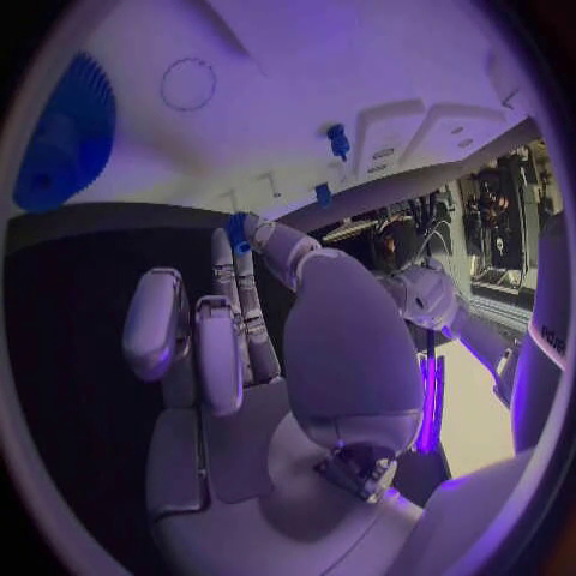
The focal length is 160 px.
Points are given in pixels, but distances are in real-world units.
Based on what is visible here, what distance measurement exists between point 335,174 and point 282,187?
0.229 feet

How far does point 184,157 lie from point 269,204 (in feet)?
0.507

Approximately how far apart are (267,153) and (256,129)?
0.093 feet

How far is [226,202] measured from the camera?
16.7 centimetres

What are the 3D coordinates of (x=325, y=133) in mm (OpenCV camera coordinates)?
(33, -97, 103)

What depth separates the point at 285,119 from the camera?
0.081m

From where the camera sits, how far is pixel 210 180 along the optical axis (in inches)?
4.64

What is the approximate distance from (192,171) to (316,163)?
0.118 meters

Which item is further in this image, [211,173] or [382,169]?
[382,169]

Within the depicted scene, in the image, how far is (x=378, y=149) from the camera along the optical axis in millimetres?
121

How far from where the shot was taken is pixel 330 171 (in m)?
0.170

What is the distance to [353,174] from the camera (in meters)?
0.191

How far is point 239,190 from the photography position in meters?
0.153

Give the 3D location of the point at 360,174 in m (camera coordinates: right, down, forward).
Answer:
(0.101, -0.120, 0.180)

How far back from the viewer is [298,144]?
0.110 metres

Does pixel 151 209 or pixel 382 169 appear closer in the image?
pixel 151 209

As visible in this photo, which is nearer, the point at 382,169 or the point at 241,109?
the point at 241,109
